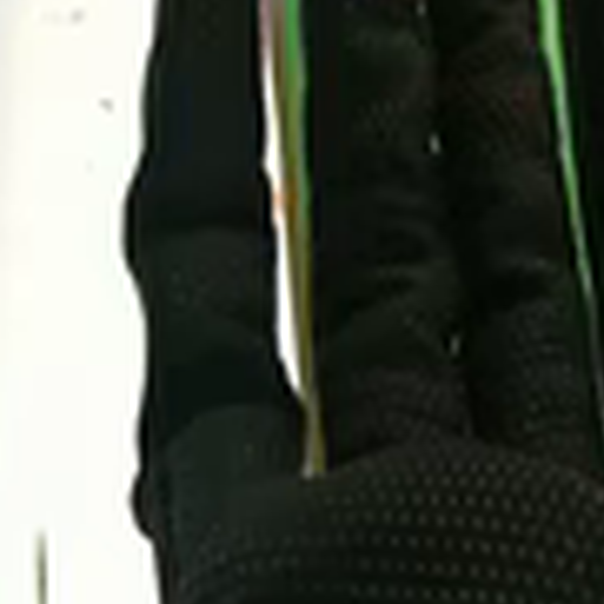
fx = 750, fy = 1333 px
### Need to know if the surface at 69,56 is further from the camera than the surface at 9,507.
Yes.

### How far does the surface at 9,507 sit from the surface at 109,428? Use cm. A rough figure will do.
About 5 cm.

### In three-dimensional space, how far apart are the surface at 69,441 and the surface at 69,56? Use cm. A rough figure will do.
About 7 cm.

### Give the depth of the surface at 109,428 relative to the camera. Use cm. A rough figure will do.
About 27 cm.

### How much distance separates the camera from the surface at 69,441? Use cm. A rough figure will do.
About 25 cm.

